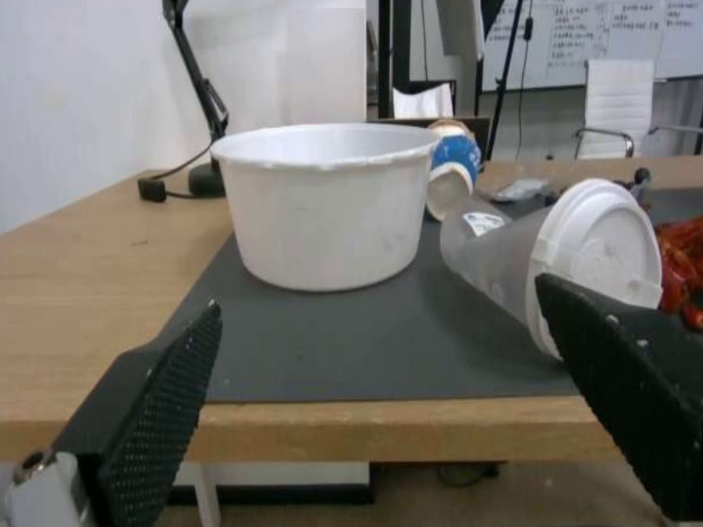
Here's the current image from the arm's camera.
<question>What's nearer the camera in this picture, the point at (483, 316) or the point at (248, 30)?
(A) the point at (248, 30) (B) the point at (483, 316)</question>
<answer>B</answer>
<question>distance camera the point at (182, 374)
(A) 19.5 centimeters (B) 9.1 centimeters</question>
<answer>B</answer>
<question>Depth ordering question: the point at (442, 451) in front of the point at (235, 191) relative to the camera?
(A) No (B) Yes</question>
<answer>B</answer>
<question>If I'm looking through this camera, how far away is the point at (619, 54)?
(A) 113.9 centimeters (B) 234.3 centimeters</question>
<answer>B</answer>
